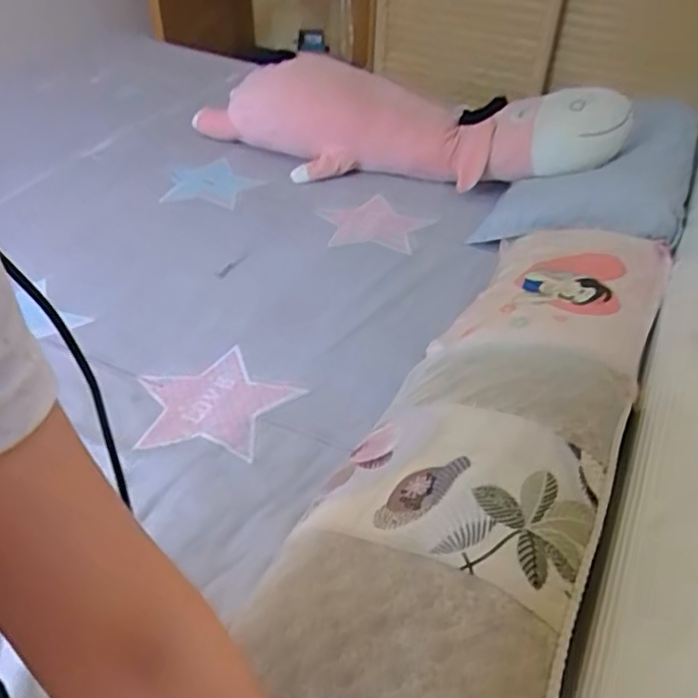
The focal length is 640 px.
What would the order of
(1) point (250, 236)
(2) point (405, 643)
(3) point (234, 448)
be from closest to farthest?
1. (2) point (405, 643)
2. (3) point (234, 448)
3. (1) point (250, 236)

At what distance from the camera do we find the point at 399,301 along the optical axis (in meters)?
1.227

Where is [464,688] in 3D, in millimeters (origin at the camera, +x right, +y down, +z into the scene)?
(100, 294, 555)

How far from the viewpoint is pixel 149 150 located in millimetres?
1572

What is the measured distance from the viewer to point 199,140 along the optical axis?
5.082 ft

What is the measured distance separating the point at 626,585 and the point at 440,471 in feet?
0.736

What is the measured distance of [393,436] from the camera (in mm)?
825

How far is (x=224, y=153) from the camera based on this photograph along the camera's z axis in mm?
1505

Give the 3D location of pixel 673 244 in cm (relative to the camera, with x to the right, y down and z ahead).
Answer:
(58.3, -18.7, 115.0)

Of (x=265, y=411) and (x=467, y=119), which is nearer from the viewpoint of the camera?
(x=265, y=411)

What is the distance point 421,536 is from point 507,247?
739 mm

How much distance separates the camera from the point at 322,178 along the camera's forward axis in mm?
1400

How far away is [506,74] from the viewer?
170.3 cm

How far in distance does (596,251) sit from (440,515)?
646 mm

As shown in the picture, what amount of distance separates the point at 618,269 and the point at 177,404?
30.04 inches

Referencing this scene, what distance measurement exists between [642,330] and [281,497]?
61.1 centimetres

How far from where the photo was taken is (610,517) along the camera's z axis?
726 millimetres

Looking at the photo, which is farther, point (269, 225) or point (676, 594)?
point (269, 225)

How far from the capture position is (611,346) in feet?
3.095

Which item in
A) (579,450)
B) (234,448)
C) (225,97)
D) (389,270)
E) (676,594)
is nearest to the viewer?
(676,594)

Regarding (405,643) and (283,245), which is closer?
(405,643)

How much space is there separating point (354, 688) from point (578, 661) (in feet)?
0.703

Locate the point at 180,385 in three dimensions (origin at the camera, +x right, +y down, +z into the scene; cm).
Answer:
(-26.6, 5.8, 101.5)
